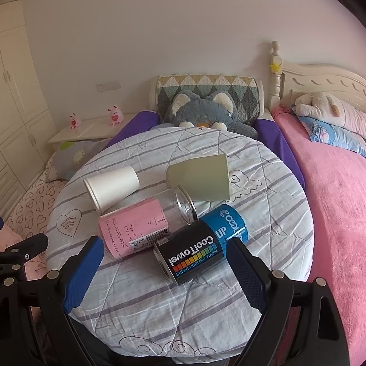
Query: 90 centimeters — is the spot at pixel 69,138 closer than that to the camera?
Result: No.
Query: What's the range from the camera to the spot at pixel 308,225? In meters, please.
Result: Depth: 0.251 meters.
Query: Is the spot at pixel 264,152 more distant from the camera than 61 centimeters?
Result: No.
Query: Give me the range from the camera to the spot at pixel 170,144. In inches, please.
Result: It's about 18.4 inches away.
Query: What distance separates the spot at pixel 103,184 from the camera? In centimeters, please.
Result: It's about 27.4 centimeters away.
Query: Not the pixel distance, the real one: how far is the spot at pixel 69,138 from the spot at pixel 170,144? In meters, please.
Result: About 1.234 meters apart.
